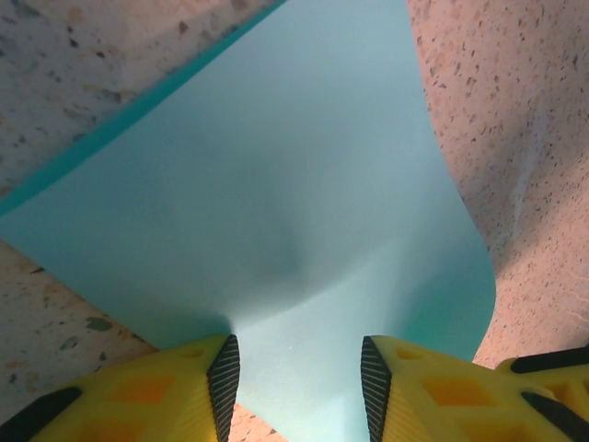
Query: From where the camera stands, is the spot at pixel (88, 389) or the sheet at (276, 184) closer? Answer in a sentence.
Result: The spot at pixel (88, 389) and the sheet at (276, 184) differ in depth, and the closer of them is the spot at pixel (88, 389).
